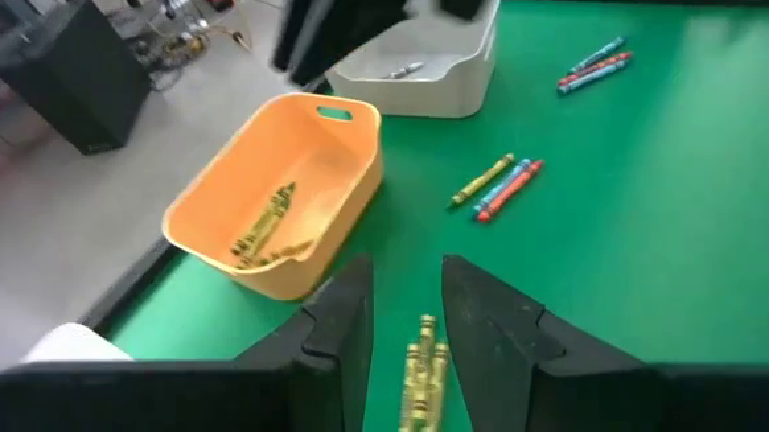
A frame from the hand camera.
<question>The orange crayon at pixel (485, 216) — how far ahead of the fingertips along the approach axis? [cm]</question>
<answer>Approx. 26.4 cm</answer>
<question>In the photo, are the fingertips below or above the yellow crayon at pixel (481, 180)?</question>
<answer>Below</answer>
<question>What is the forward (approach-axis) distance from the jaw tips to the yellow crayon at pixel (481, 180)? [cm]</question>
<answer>Approx. 30.1 cm</answer>
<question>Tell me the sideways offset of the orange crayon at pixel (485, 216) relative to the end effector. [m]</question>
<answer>Right 0.094 m</answer>
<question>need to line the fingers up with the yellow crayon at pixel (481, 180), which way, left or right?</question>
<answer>Right</answer>
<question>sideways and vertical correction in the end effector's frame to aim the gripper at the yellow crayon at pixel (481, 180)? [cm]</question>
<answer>Right 9.7 cm, down 7.0 cm</answer>
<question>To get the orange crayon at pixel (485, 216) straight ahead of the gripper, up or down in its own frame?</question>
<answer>Down</answer>
